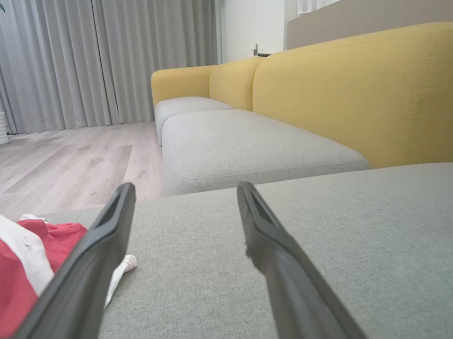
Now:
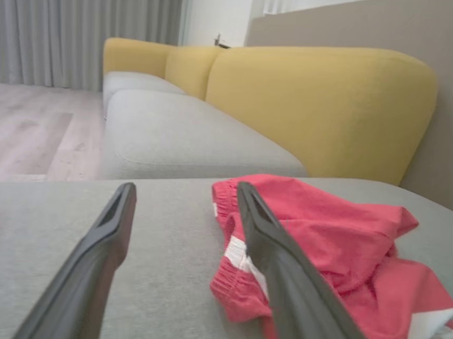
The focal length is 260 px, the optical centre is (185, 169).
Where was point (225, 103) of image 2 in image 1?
[273, 109]
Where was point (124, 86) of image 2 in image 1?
[173, 111]
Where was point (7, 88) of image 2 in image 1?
[75, 133]
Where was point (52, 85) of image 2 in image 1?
[111, 123]
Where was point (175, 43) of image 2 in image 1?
[215, 63]
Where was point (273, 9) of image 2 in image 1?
[308, 7]
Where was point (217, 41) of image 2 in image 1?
[256, 51]
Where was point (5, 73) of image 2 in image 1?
[72, 120]
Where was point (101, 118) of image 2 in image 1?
[156, 145]
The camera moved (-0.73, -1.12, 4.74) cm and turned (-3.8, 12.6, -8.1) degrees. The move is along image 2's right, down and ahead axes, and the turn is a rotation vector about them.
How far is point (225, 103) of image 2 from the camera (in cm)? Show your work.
In image 1: (273, 109)
Lens distortion: small
Without the rotation = (273, 109) rotated by (3.8, -12.6, 8.1) degrees = (222, 103)
Disparity in x = 222 − 225 = -3 px, too small to triangulate
Estimated depth ≈ 141.3 cm
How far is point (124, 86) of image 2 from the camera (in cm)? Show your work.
In image 1: (173, 111)
Lens distortion: small
Without the rotation = (173, 111) rotated by (3.8, -12.6, 8.1) degrees = (124, 85)
Disparity in y = 85 − 86 = -1 px, too small to triangulate
Estimated depth ≈ 172.8 cm
